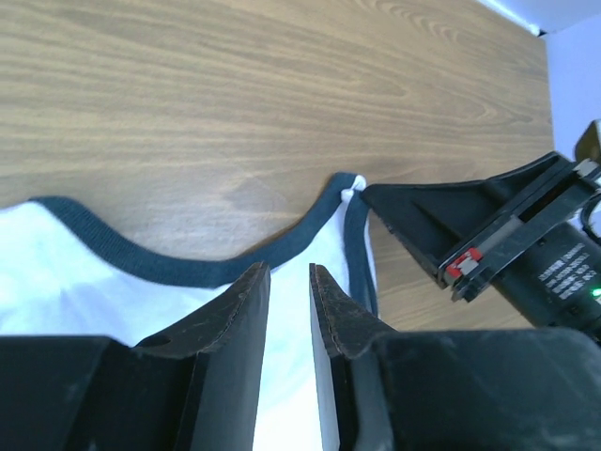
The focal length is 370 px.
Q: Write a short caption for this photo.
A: Black robot grippers work around a navy-trimmed white cloth on a wood-grain surface.
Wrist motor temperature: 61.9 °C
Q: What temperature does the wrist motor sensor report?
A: 61.9 °C
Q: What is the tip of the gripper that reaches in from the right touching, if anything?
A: Its tip is at the dark navy band along the edge of the white cloth.
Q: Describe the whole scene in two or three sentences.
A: A white piece of fabric with a dark navy band lies on a brown wood-grain surface. Two black gripper fingers extend up from the bottom of the view, and another black robotic gripper reaches in from the right to the band's edge.
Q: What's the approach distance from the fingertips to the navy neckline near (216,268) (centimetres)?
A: 4.0 centimetres
